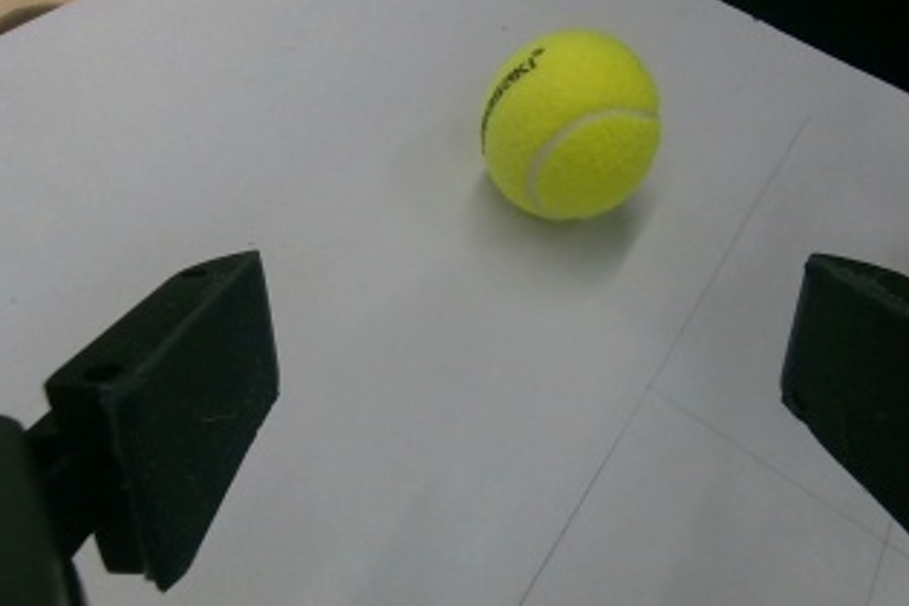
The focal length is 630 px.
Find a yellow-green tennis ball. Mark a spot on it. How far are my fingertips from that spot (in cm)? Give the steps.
Where the fingertips would meet: at (518, 313), depth: about 10.8 cm
Yellow-green tennis ball: at (572, 99), depth: about 20.3 cm
Forward = object depth - fingertip depth = 20.3 - 10.8 = 9.5 cm
Right of the fingertips: about 2.2 cm
Down from the fingertips: about -7.4 cm
Total distance = sqrt(forward^2 + right^2 + down^2) = sqrt(9.5^2 + 2.2^2 + (-7.4)^2) = 12.2 cm
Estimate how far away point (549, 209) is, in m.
0.23
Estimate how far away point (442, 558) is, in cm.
18.4
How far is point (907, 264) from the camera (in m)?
0.28
